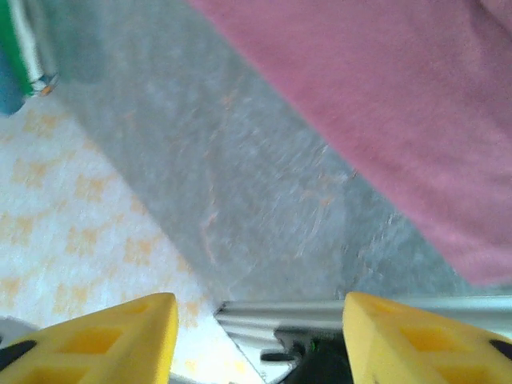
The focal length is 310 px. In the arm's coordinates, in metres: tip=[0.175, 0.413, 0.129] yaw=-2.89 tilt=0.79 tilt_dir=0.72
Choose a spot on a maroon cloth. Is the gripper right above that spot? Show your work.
Maroon cloth: pixel (402, 82)
Going straight down, the gripper lands at: (414, 140)
Gap right in the image ~ -0.015 m
Gap up in the image ~ 0.026 m
Image right, in the arm's axes = (cos(yaw), sin(yaw)) = (cos(-2.89), sin(-2.89)) = (-0.969, -0.249)
Image up, in the arm's axes = (-sin(yaw), cos(yaw)) = (0.249, -0.969)
Move = gap right * image right + gap up * image up = -0.015 * (-0.969, -0.249) + 0.026 * (0.249, -0.969) = (0.021, -0.021) m
Goal = tip + move = (0.175, 0.413) + (0.021, -0.021) = (0.196, 0.392) m
Length of the move = sqrt(0.021**2 + (-0.021)**2) = 0.030 m
Lined up (within 0.02 m)? 0.030 >= 0.02, so no
